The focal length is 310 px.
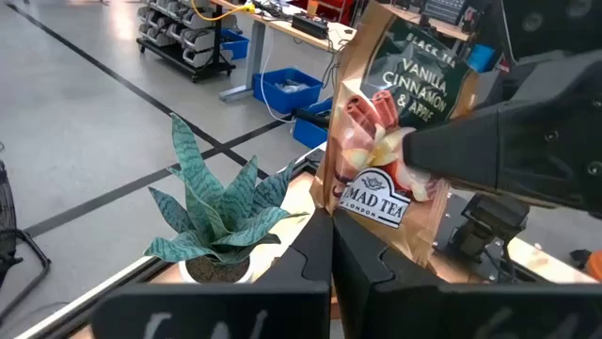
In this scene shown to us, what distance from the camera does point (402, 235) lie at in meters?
0.108

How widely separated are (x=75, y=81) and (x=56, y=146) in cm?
90.3

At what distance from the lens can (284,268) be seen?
64 mm

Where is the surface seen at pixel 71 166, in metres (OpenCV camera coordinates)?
(-1.277, -0.033, 1.661)

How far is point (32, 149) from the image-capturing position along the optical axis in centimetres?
170.0

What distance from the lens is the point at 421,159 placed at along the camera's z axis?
0.106 metres

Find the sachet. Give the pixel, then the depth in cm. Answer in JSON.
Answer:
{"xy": [390, 150], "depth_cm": 10.5}

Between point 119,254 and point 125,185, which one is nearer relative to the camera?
point 119,254

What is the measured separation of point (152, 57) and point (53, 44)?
2.741 feet

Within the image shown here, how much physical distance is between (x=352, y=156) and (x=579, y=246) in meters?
2.821

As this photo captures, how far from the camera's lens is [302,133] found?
7.718ft

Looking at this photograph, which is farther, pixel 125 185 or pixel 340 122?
pixel 125 185

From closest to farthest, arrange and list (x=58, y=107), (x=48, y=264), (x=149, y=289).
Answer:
(x=149, y=289) → (x=48, y=264) → (x=58, y=107)

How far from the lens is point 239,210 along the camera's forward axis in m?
0.347

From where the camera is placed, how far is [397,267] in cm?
6.5

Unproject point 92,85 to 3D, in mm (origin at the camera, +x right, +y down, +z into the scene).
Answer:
(-1667, -687, 2382)

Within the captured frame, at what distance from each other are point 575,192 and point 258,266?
0.427 m

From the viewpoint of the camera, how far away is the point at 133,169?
1747 mm
